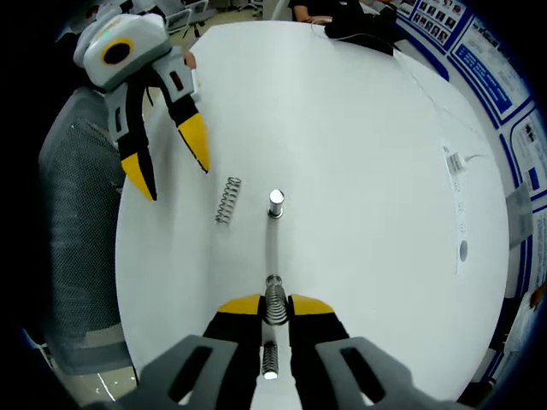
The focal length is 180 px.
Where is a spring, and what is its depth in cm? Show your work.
Position in the image: (226, 205)
Edge pixels: (221, 222), (236, 178)
Size in pixels = √((236 − 221)² + (222 − 178)²) = 46 px
True size ≈ 5.3 cm
Distance from the camera = focal length × true size / size in pixels = 180 × 5.3 / 46 = 20.7 cm
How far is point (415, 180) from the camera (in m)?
0.215
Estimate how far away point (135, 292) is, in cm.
16.8
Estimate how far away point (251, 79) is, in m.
0.242
